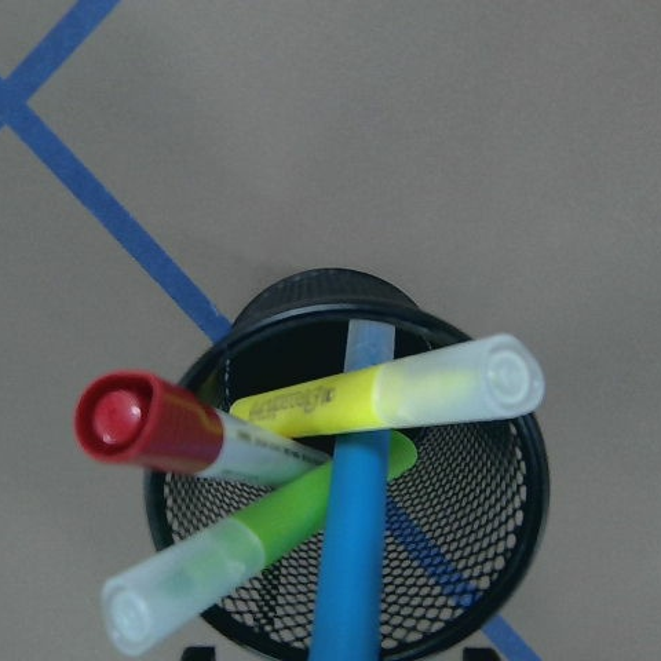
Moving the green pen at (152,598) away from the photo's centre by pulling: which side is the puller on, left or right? left
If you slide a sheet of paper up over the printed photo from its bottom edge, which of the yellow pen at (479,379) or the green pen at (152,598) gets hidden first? the green pen
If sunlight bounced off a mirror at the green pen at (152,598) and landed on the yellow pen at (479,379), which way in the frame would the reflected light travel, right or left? right
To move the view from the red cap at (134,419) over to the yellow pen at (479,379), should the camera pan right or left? right
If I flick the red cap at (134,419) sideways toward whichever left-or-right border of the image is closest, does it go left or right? left
